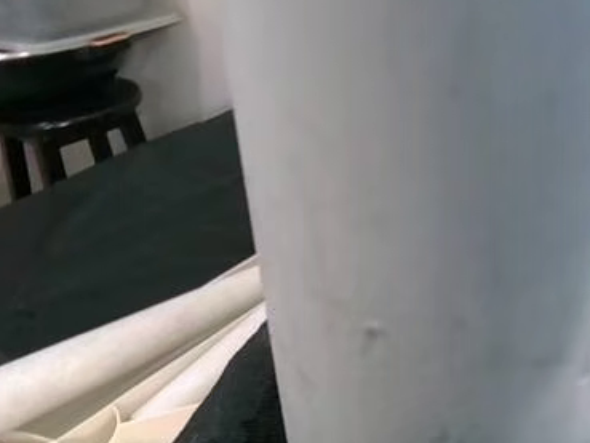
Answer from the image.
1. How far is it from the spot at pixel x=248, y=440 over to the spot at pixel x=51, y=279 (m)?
About 0.559 m
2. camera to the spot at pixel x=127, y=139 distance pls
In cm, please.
About 113.3 cm
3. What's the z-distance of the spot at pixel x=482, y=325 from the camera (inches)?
About 2.0 in
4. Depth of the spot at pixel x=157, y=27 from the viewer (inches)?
About 41.4 in
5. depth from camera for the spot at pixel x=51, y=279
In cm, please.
About 58.6 cm
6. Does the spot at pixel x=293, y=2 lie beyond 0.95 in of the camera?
Yes
